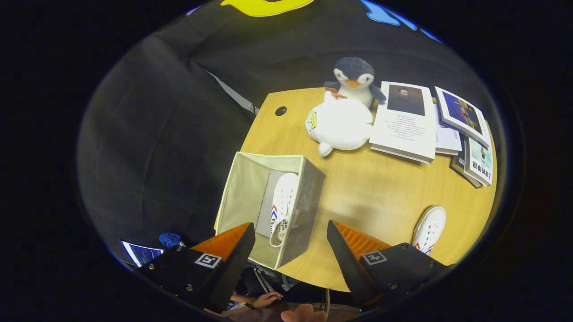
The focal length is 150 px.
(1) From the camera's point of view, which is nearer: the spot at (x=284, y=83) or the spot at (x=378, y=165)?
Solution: The spot at (x=378, y=165).
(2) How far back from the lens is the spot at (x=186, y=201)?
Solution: 766 mm.
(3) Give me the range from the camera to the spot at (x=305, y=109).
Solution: 547 mm.
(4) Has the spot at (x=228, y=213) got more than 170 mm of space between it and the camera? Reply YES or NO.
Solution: YES.
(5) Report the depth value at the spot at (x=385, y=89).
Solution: 327 mm.
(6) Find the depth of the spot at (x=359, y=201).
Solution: 350 mm.
